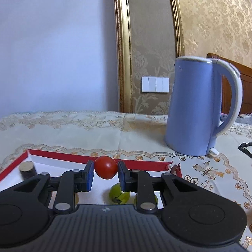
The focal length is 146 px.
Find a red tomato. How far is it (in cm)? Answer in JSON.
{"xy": [105, 167], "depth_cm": 13.5}
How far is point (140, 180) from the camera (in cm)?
8.2
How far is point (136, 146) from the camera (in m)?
0.367
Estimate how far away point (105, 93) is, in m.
0.908
